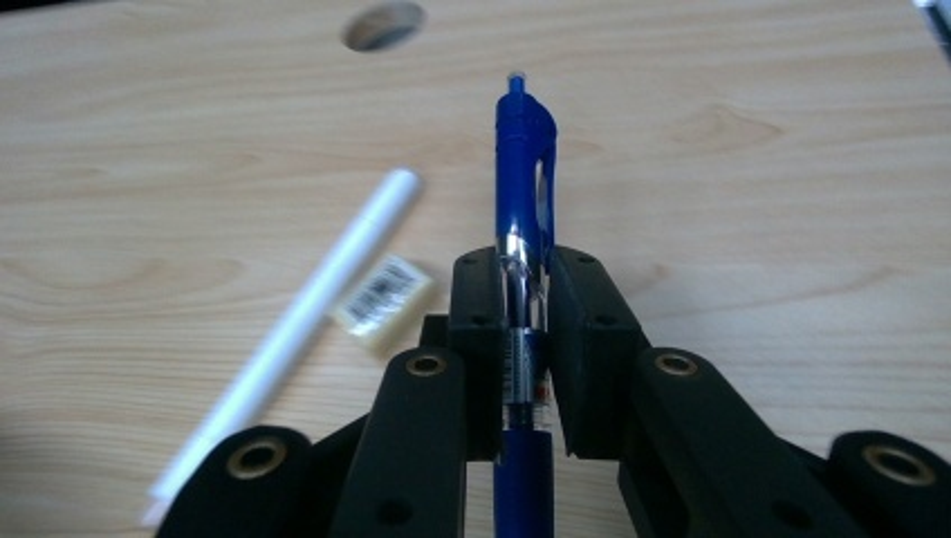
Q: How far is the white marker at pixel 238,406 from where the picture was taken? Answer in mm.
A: 158 mm
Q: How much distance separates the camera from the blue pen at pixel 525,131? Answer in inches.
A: 5.3 in
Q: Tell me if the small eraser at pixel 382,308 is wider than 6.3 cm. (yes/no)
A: no
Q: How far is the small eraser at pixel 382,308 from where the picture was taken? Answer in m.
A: 0.163 m
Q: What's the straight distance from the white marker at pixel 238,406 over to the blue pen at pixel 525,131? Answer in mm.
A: 126 mm
